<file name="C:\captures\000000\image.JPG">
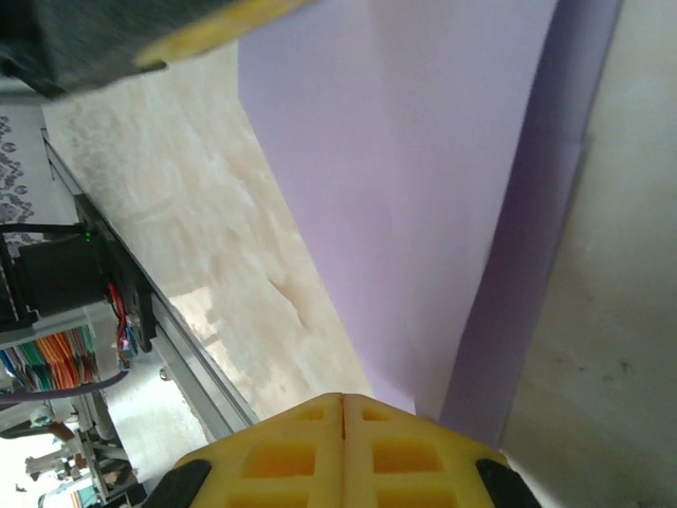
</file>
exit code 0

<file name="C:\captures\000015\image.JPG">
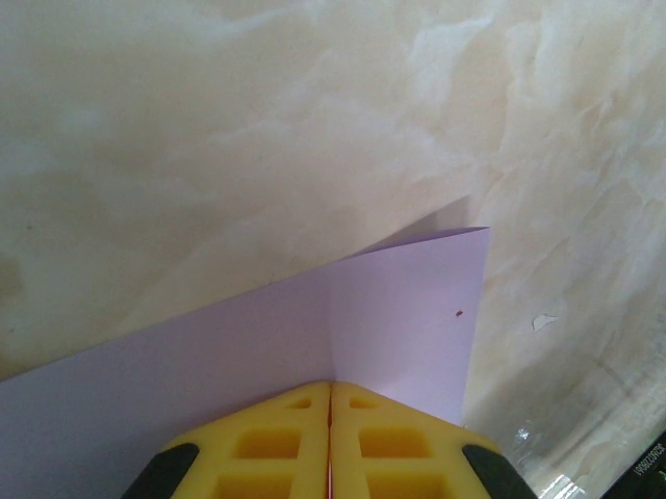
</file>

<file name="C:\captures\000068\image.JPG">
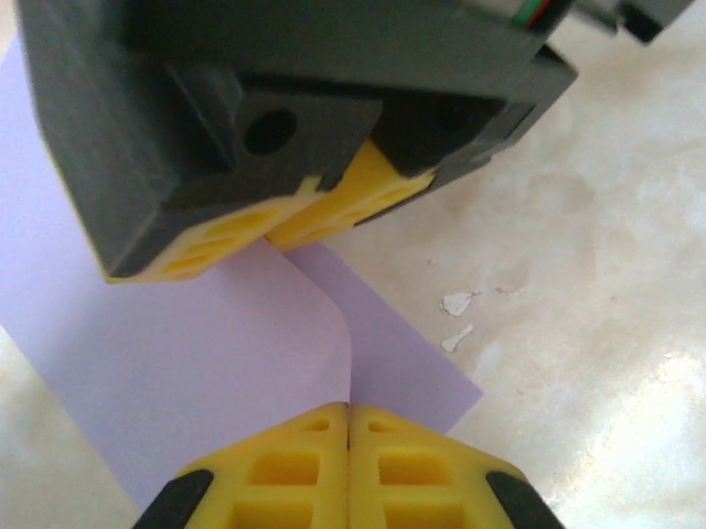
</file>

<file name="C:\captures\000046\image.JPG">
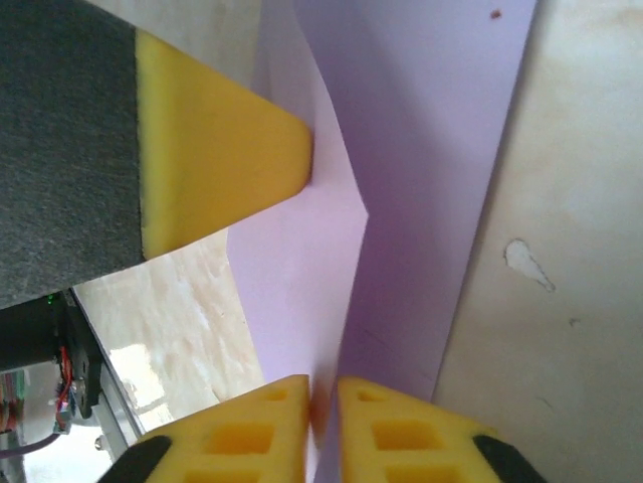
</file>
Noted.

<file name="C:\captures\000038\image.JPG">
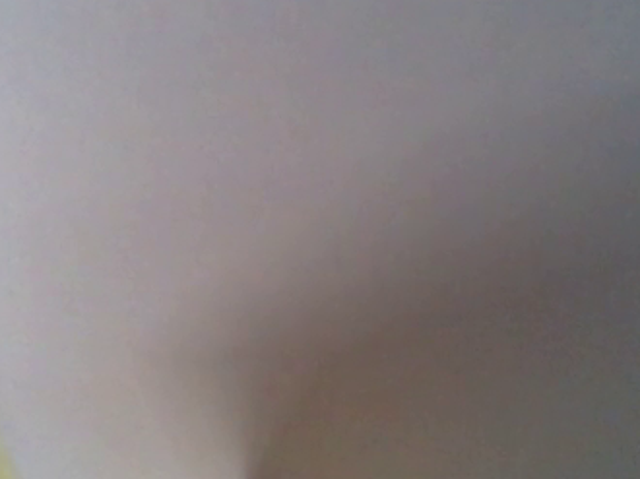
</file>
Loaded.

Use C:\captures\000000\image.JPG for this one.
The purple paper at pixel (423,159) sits 8.8 cm from the camera.
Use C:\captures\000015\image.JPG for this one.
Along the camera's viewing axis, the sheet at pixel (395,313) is 9.6 cm out.
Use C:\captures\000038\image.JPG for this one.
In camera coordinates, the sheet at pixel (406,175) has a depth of 7.0 cm.
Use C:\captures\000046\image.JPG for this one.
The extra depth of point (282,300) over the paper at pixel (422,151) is 4.0 cm.
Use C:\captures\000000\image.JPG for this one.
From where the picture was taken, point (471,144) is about 7.8 cm away.
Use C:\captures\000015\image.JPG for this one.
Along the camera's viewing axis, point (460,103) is 8.4 cm out.
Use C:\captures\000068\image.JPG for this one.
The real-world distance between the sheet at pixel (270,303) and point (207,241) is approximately 7.2 cm.
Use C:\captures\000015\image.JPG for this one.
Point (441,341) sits 11.0 cm from the camera.
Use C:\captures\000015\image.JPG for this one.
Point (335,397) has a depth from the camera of 8.1 cm.
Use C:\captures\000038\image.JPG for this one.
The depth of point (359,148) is 7.2 cm.
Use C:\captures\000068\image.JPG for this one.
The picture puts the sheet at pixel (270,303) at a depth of 13.5 cm.
